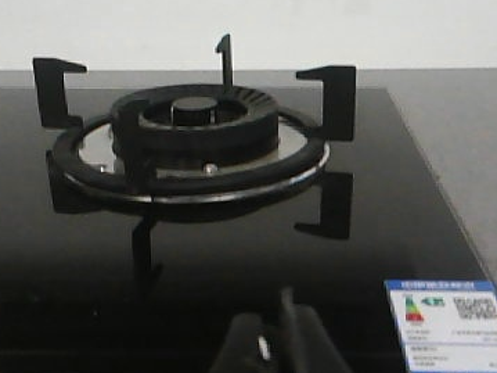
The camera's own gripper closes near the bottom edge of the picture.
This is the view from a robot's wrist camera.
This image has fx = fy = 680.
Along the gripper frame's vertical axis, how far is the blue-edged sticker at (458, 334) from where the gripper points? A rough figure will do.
Move 0.08 metres down.
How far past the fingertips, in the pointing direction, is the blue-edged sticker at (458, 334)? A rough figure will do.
Something like 0.13 metres.
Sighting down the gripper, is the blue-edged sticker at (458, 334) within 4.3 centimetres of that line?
No.
